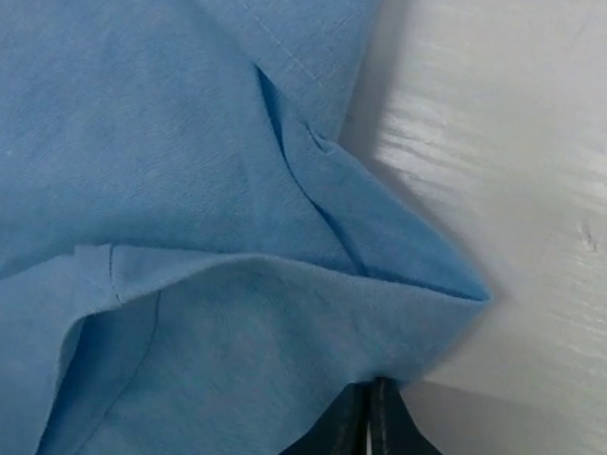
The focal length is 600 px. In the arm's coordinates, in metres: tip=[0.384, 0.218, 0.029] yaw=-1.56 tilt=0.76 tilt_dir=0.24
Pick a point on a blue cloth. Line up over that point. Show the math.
Blue cloth: pixel (158, 269)
Where the gripper would land: (369, 393)
Offset right in the image: about -0.050 m
Offset up in the image: about 0.032 m
Image right, in the arm's axes = (cos(yaw), sin(yaw)) = (cos(-1.56), sin(-1.56)) = (0.011, -1.000)
Image up, in the arm's axes = (-sin(yaw), cos(yaw)) = (1.000, 0.011)
Move = offset right * image right + offset up * image up = -0.050 * (0.011, -1.000) + 0.032 * (1.000, 0.011) = (0.031, 0.050) m
Target = tip + move = (0.384, 0.218) + (0.031, 0.050) = (0.415, 0.268) m
Distance to move = sqrt(0.031^2 + 0.050^2) = 0.059 m
Lined up to begin with (within 0.02 m)? 0.059 >= 0.02, so no
